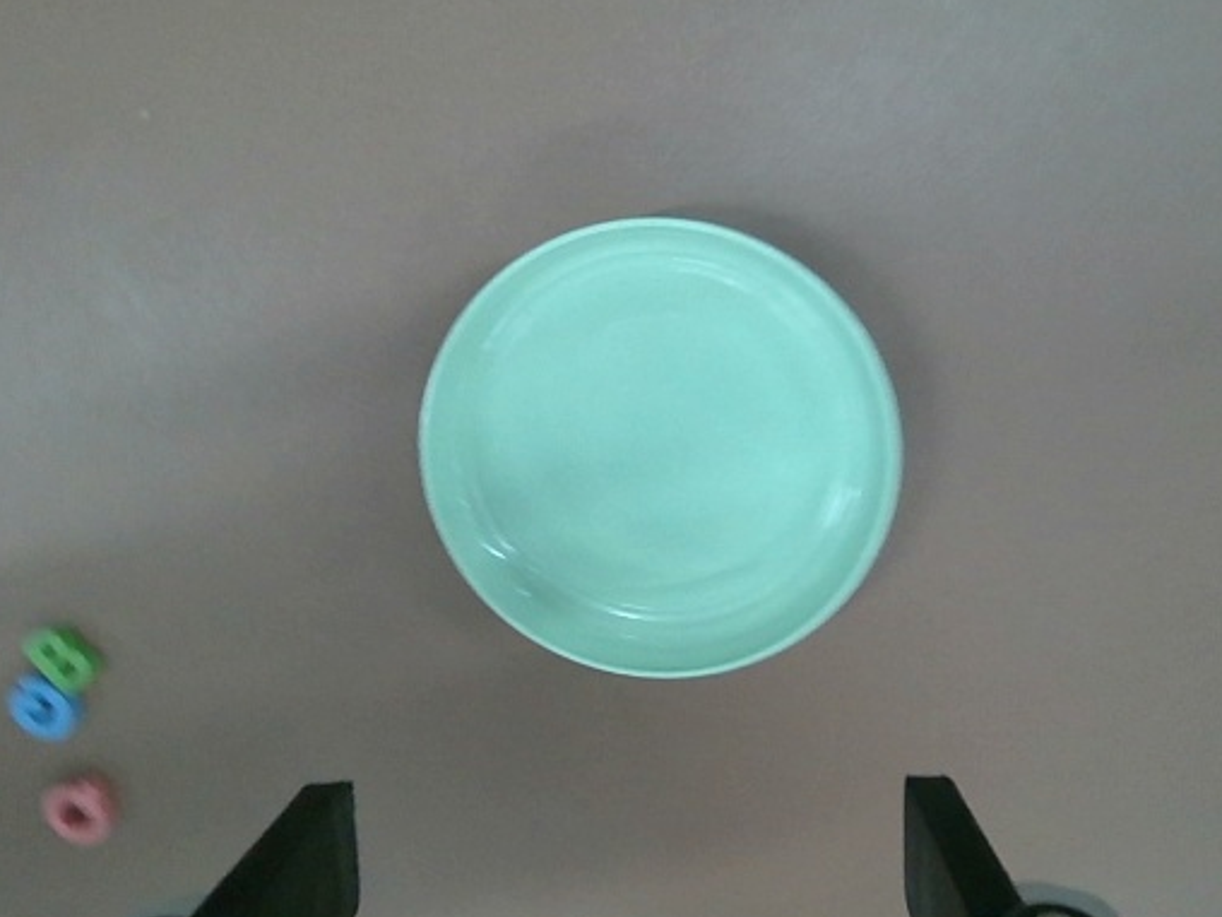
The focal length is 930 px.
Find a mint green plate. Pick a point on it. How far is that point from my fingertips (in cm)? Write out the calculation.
Where the fingertips would meet: pixel (629, 795), depth ≈ 16.4 cm
Mint green plate: pixel (662, 417), depth ≈ 40.4 cm
Forward = object depth - fingertip depth = 40.4 - 16.4 = 24.0 cm
Right of the fingertips ≈ -0.1 cm
Down from the fingertips ≈ -7.7 cm
Total distance = √(forward² + right² + down²) = √(24.0² + (-0.1)² + (-7.7)²) = 25.2 cm
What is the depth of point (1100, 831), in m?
0.450
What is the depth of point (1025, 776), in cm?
44.4
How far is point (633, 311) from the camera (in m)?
0.392
